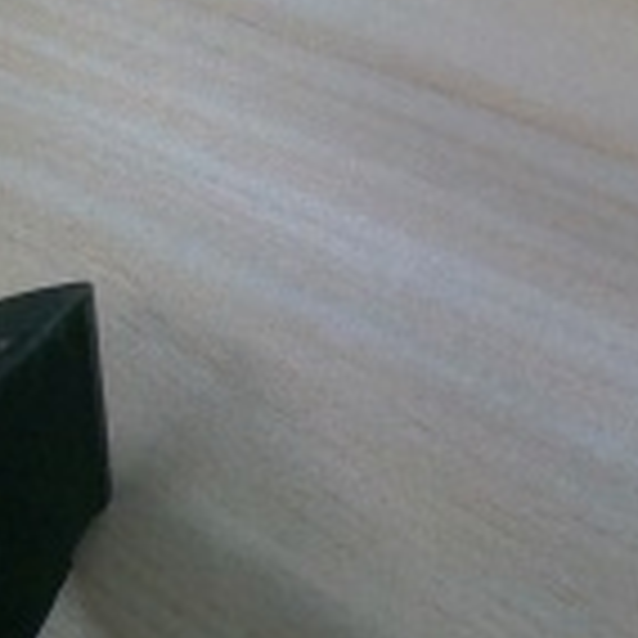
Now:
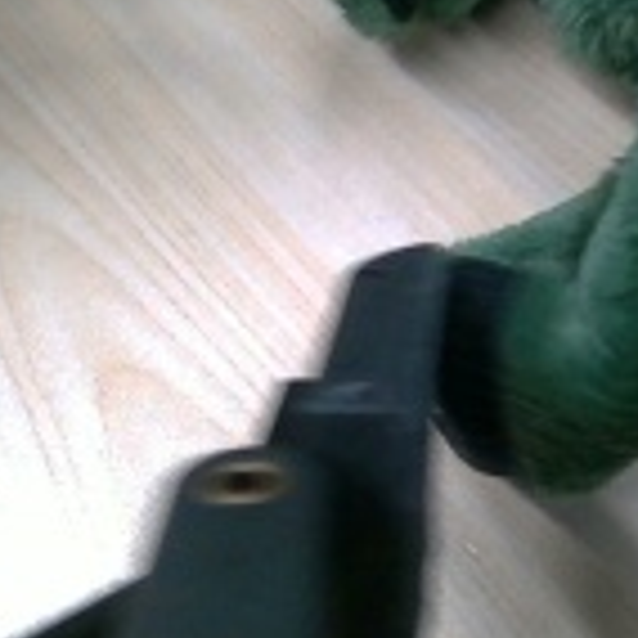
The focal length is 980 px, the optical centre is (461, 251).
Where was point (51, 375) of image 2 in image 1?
out of view
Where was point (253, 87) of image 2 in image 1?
out of view
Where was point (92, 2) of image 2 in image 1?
out of view
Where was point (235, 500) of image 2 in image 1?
on the gripper
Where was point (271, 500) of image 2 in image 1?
on the gripper
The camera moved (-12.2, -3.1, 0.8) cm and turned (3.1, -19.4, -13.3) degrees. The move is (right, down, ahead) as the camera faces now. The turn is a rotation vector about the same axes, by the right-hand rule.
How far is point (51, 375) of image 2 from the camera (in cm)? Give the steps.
Same point in image 1: out of view, so can't triangulate
Estimated depth ~ 15.8 cm
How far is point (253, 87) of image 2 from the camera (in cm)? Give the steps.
Same point in image 1: out of view, so can't triangulate
Estimated depth ~ 18.5 cm
